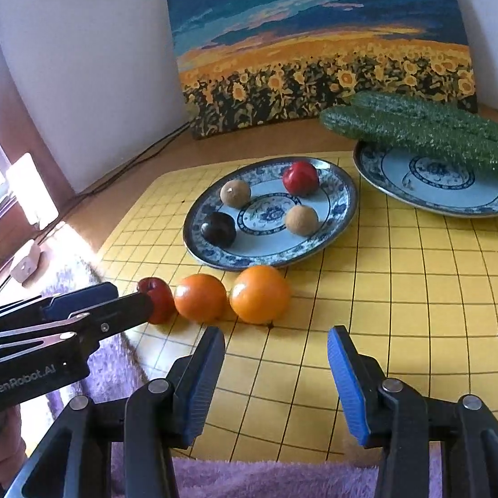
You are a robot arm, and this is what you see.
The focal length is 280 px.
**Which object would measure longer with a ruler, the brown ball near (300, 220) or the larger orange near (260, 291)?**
the larger orange

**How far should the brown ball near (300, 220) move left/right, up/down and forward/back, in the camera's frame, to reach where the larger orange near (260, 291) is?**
25 mm to the left; 45 mm down; 37 mm back

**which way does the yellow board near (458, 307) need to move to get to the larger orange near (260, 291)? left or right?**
left

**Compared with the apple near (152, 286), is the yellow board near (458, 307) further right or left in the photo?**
right

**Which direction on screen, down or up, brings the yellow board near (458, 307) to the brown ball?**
up

